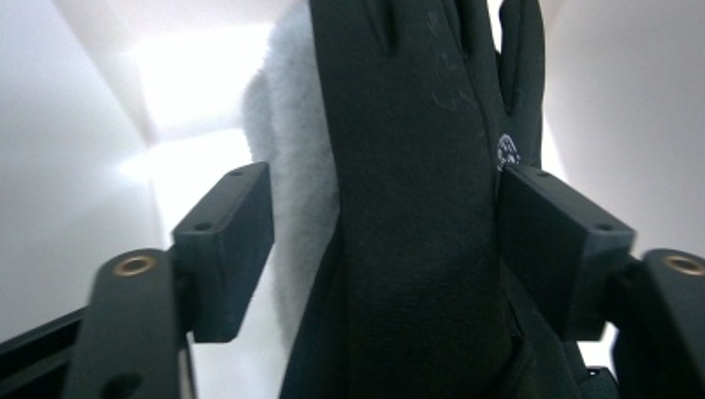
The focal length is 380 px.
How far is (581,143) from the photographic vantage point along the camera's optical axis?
0.215 metres

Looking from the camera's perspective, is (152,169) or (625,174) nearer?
(152,169)

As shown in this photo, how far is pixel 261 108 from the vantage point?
200 millimetres

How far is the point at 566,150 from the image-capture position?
0.702 feet

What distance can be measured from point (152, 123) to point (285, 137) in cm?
6.7

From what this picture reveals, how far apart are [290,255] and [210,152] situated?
0.066 m

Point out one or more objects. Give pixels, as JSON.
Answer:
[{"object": "black glove", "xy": [419, 197]}]

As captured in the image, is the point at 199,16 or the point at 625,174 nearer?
the point at 199,16

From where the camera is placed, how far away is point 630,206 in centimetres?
21.0

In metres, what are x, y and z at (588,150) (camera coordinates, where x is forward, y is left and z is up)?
(0.215, -0.135, 0.028)

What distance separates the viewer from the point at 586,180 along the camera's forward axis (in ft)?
0.696

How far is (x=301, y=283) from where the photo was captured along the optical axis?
18.5cm

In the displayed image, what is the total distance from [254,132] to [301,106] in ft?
0.092

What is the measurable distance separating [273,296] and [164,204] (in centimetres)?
6.8

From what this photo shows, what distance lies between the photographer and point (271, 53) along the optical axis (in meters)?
0.203

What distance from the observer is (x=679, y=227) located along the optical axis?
0.207m

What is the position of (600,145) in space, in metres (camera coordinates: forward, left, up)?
(0.216, -0.144, 0.032)
